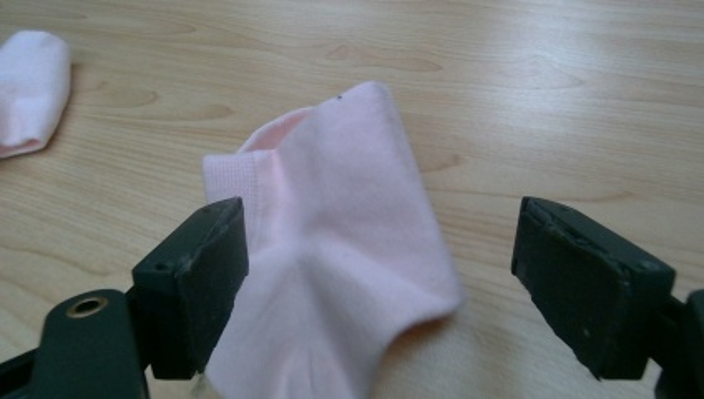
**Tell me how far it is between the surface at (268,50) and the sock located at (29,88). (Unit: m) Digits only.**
0.129

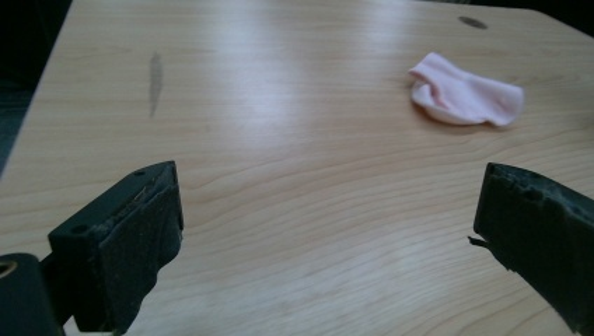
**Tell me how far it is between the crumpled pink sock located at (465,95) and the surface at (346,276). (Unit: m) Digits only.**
0.209

